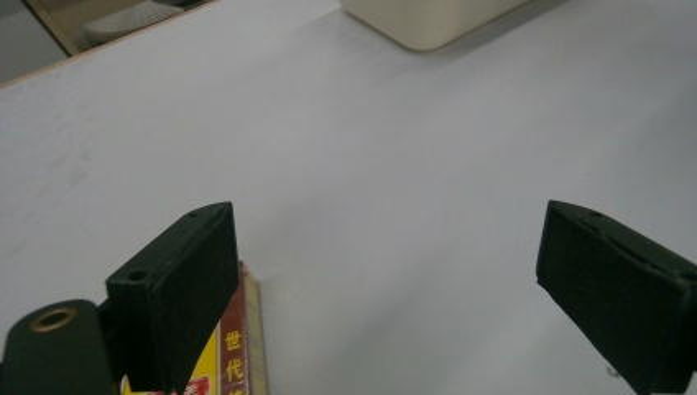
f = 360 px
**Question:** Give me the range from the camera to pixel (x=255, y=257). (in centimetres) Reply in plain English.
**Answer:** The distance between the lens and pixel (x=255, y=257) is 18.7 centimetres.

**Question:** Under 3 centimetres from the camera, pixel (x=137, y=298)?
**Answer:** Nope.

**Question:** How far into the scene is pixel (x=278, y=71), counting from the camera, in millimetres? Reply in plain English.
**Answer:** Looking through the camera, pixel (x=278, y=71) is about 292 millimetres away.

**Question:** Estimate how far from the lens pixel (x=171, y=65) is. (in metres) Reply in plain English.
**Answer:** In this image, the depth of pixel (x=171, y=65) is roughly 0.320 metres.

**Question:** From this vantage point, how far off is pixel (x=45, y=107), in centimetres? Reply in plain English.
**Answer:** In camera coordinates, pixel (x=45, y=107) has a depth of 30.4 centimetres.

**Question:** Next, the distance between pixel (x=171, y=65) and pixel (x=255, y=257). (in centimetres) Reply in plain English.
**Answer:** As the crow flies, pixel (x=171, y=65) to pixel (x=255, y=257) is 23.0 centimetres.

